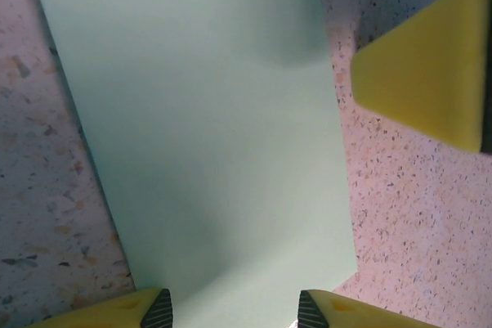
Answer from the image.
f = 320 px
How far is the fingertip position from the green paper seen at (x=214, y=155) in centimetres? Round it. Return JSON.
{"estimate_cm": 5}

